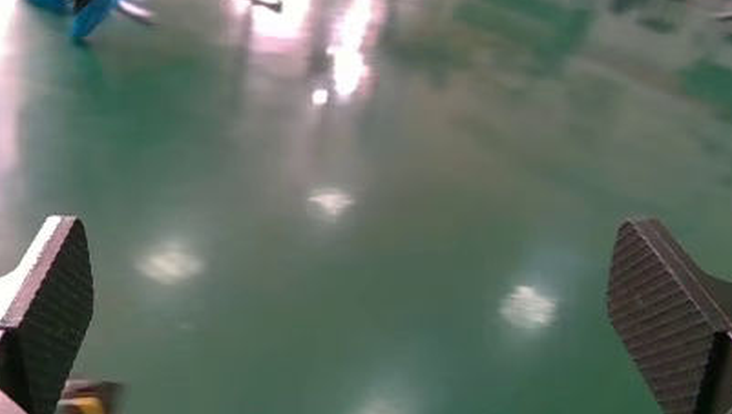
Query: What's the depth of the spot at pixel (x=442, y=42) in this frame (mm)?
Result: 3546
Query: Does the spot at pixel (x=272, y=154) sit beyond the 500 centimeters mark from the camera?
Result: no
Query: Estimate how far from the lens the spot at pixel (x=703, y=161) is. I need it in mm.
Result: 3020
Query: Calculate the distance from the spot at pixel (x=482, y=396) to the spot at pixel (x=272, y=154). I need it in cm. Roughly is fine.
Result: 108
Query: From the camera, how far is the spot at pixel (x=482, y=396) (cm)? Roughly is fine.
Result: 177
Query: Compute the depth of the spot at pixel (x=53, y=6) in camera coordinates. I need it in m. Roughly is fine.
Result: 3.23
